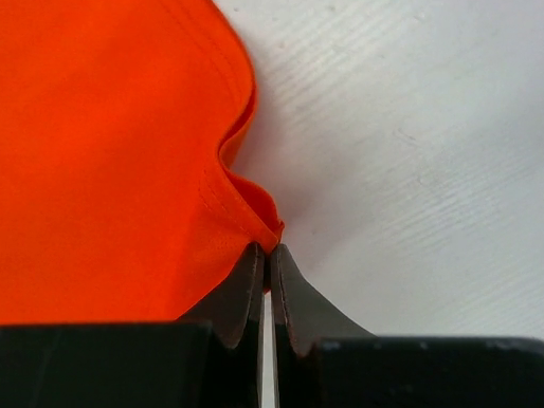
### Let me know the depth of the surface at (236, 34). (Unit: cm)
19.0 cm

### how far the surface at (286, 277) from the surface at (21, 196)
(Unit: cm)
18.4 cm

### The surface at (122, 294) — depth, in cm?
22.4 cm

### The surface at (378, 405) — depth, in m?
0.030 m

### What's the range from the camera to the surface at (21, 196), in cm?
22.5 cm

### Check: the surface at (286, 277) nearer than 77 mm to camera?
nope

